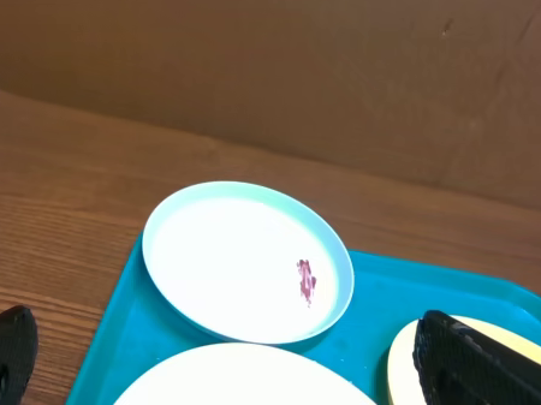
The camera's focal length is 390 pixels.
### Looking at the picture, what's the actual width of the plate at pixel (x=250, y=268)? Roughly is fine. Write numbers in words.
seven inches

